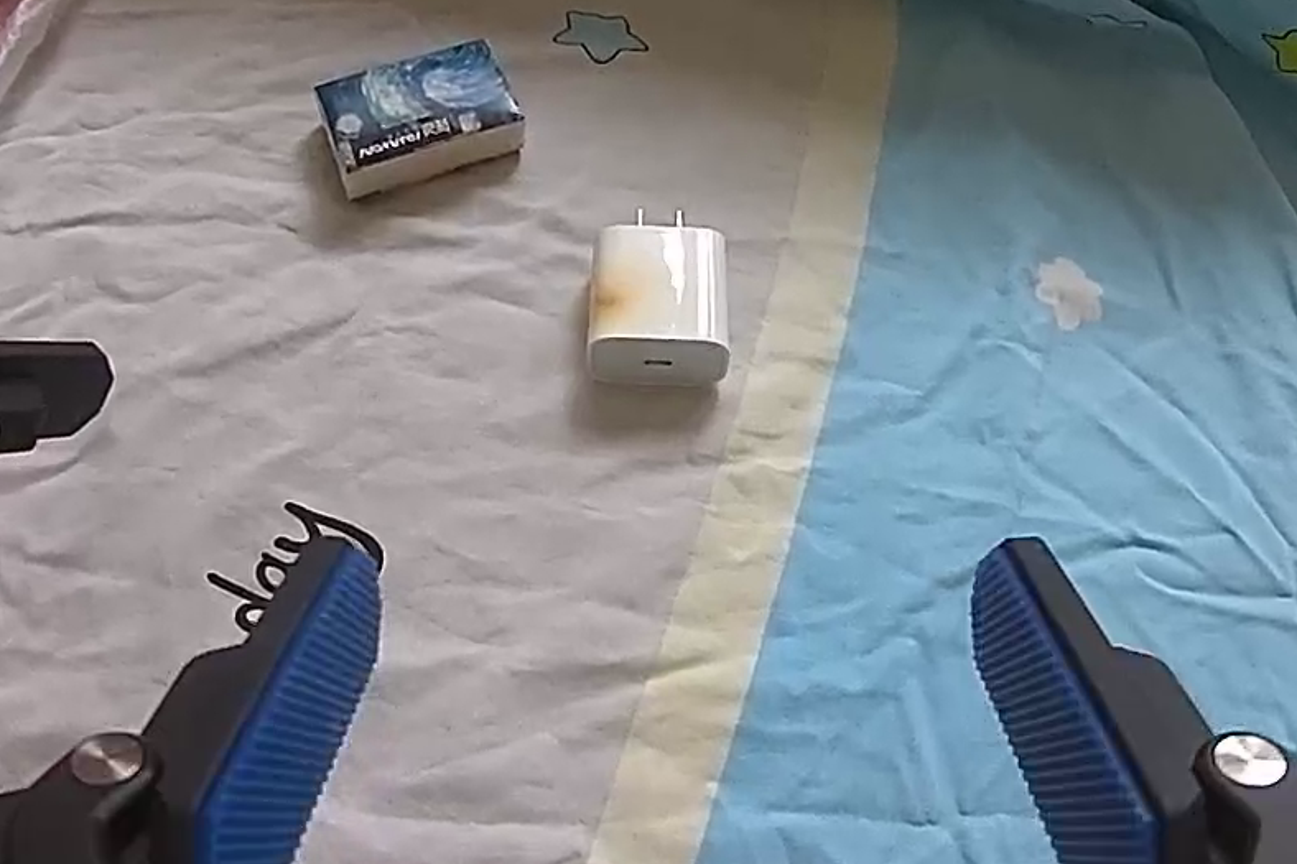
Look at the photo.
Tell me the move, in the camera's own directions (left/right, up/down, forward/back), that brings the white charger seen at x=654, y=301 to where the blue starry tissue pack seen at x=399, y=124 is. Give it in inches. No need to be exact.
3 in to the left, 2 in up and 1 in forward
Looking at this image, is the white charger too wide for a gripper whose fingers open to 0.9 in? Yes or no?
yes
